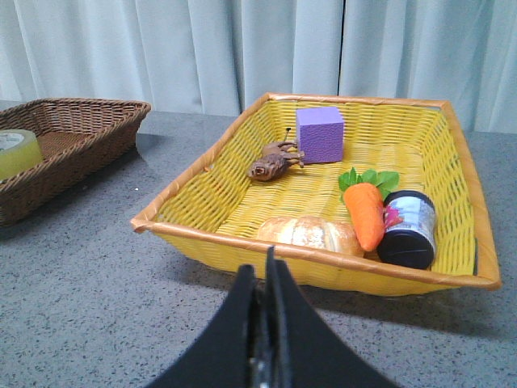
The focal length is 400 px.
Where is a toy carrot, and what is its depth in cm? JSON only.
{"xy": [365, 190], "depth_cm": 40.8}
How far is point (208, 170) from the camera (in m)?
0.471
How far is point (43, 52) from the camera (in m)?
0.891
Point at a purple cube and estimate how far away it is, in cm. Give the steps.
Pixel: (320, 125)
Opposite edges: (320, 107), (320, 162)
Size in the image = 162 - 107 = 55 px
Actual size ≈ 8.1 cm
Distance = focal length * actual size / size in the image = 400 * 8.1 / 55 = 58.9 cm
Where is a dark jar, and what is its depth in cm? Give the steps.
Pixel: (408, 246)
Opposite edges: (386, 225), (433, 232)
Size in the image = sqrt((433 - 386)^2 + (232 - 225)^2) = 48 px
Actual size ≈ 4.0 cm
Distance = focal length * actual size / size in the image = 400 * 4.0 / 48 = 33.3 cm
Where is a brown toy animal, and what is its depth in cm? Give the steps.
Pixel: (277, 159)
Opposite edges: (248, 171), (293, 152)
Size in the image = sqrt((293 - 248)^2 + (171 - 152)^2) = 49 px
Actual size ≈ 6.7 cm
Distance = focal length * actual size / size in the image = 400 * 6.7 / 49 = 54.7 cm
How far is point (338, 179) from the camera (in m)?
0.496
